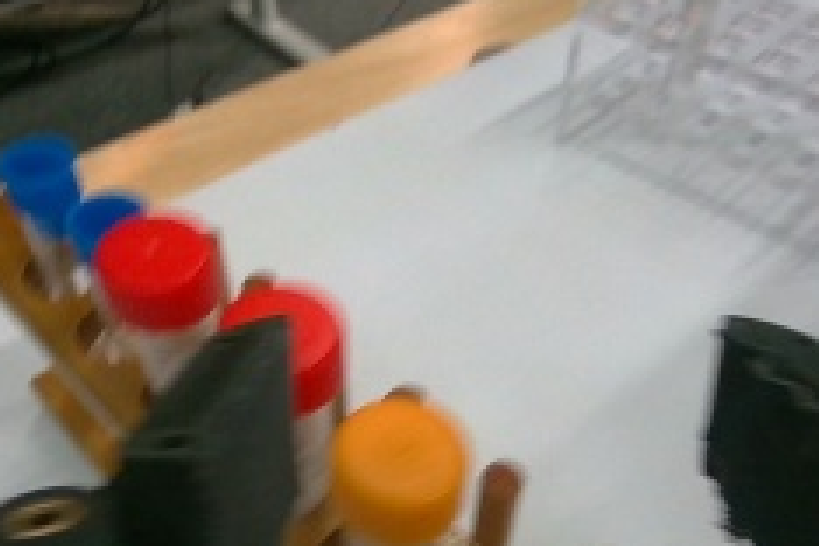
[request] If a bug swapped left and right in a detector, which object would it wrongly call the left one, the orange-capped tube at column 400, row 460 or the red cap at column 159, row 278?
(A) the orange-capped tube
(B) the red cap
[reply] A
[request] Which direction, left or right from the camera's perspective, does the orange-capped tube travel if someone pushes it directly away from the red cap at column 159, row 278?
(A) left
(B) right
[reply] B
